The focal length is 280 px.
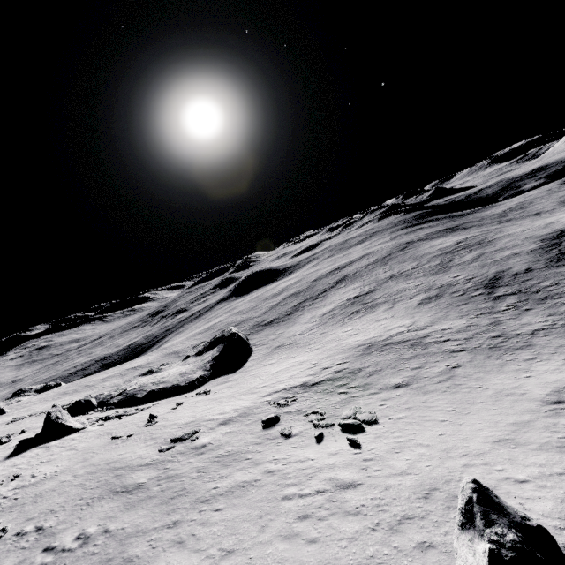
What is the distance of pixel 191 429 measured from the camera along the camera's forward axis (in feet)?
68.6

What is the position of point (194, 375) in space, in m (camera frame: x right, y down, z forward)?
(-12.70, 13.47, 40.84)

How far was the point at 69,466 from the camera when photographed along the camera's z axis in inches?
742

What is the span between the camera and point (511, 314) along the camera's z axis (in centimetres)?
2723

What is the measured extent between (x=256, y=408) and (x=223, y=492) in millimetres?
9737

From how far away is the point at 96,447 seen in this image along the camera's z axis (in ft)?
70.1

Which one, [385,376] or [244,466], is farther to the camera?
[385,376]

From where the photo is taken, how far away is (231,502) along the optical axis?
11742 mm

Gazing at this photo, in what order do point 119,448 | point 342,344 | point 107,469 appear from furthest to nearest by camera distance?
point 342,344 → point 119,448 → point 107,469

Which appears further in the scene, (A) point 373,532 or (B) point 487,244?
(B) point 487,244

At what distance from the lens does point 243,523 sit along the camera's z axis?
1045 centimetres

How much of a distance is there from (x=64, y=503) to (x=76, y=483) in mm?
1970

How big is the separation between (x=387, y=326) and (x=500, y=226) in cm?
6043

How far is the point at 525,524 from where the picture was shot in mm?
5930

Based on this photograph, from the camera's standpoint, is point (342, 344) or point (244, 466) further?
point (342, 344)

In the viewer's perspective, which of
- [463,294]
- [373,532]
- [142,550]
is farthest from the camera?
[463,294]

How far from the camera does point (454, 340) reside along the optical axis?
2481 cm

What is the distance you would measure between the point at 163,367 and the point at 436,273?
175 ft

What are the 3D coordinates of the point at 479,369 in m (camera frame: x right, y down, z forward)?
(13.32, 5.87, 19.08)

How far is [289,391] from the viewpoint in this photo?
79.9 feet

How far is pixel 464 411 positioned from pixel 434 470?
5438 millimetres

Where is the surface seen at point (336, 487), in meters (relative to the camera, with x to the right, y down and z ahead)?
(2.14, 8.09, 11.13)

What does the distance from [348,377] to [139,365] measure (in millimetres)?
64440
